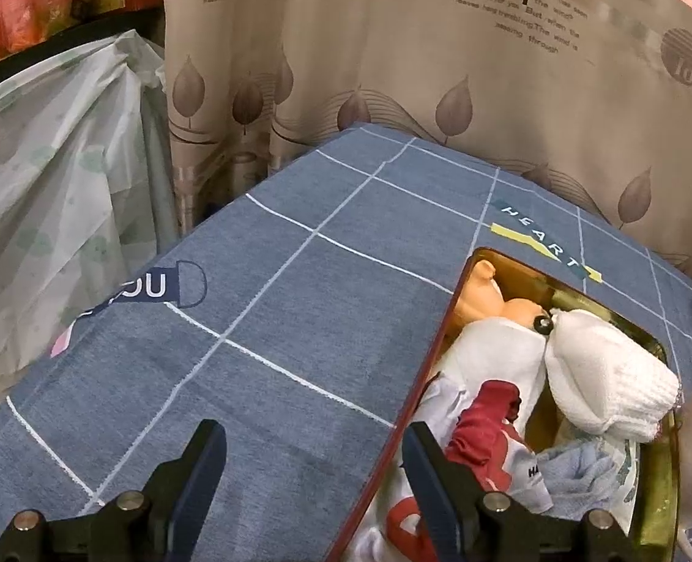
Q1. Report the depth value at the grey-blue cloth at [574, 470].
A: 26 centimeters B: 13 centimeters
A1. B

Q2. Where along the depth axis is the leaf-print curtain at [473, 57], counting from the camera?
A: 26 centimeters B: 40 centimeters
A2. B

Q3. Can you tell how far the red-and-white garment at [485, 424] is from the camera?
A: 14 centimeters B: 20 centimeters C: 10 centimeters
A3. A

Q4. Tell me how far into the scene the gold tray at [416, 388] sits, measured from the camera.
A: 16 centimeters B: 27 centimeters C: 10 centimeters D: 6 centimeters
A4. A

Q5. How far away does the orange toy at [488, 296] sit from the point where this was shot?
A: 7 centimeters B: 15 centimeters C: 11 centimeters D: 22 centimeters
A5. D

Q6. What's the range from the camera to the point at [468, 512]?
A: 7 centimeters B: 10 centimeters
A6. A

